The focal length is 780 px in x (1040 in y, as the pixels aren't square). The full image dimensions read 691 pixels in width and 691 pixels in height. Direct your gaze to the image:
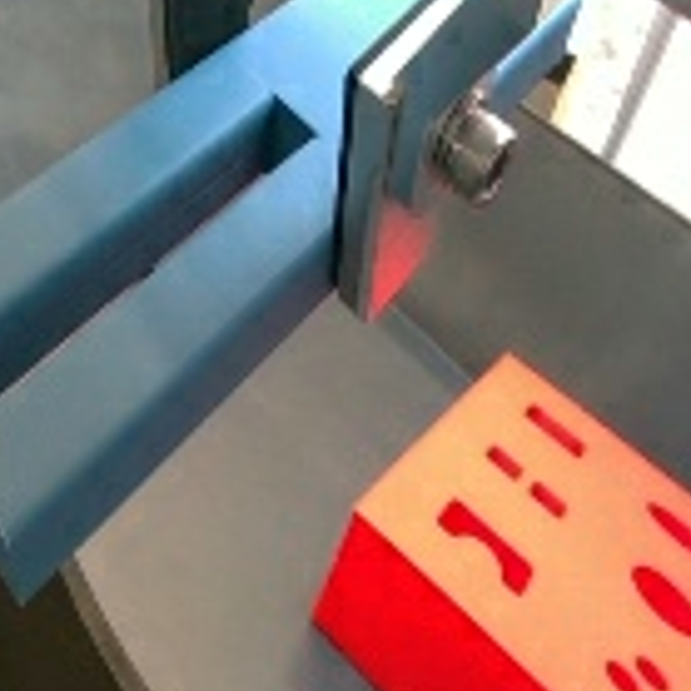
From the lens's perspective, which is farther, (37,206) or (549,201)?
(549,201)

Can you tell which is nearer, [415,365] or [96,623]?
[96,623]

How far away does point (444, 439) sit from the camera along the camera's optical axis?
39.8 centimetres

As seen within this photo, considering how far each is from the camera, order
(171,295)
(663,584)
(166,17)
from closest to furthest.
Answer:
(171,295) < (166,17) < (663,584)

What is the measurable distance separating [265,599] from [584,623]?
0.440 ft

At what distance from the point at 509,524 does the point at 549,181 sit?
0.886 feet

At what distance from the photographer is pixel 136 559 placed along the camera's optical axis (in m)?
0.32

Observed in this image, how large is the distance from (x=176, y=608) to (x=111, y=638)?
10.1 cm

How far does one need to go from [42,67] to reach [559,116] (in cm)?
39.5

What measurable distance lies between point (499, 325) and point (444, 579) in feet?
0.98

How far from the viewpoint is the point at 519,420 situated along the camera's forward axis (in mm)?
454

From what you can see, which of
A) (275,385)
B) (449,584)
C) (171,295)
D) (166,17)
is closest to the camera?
(171,295)

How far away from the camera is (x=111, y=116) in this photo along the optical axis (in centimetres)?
47.6

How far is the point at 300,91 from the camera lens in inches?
5.43

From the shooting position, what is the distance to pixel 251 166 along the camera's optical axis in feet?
0.46

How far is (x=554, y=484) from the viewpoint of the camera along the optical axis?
1.368ft

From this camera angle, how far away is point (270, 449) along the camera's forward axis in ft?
1.37

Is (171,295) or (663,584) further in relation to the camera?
(663,584)

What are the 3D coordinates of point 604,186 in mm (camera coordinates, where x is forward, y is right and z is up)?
(565, 179, 84)

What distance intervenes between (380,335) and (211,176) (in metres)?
0.45

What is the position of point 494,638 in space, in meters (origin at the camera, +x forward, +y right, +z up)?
(0.307, 0.056, -0.084)

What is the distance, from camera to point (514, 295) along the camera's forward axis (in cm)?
59.0

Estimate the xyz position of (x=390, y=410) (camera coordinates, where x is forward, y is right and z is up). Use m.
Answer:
(0.512, 0.028, -0.031)
